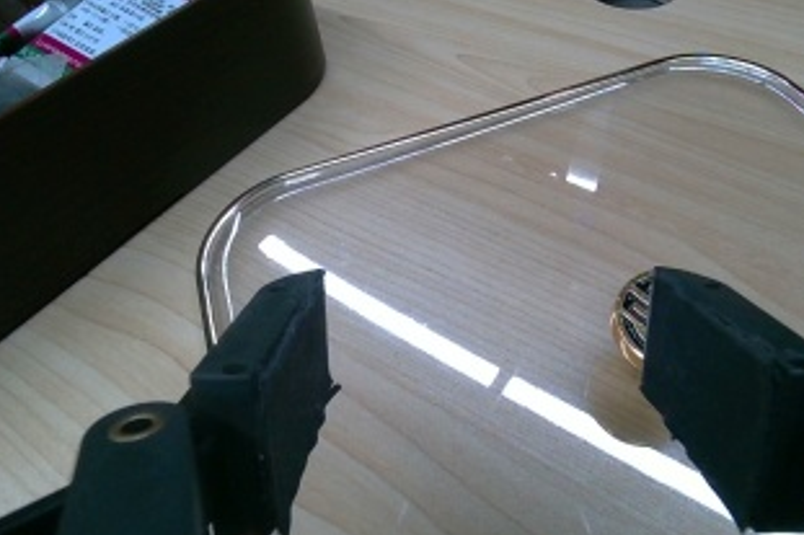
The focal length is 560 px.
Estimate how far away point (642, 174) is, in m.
0.219
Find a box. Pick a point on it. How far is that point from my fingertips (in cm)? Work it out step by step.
Where the fingertips would meet: at (482, 298), depth ≈ 11.2 cm
Box: at (19, 205), depth ≈ 17.6 cm
Forward = object depth - fingertip depth = 17.6 - 11.2 = 6.4 cm
Right of the fingertips ≈ -14.1 cm
Down from the fingertips ≈ -2.6 cm
Distance = √(forward² + right² + down²) = √(6.4² + (-14.1)² + (-2.6)²) = 15.7 cm
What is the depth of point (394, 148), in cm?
23.6
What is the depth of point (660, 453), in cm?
15.5
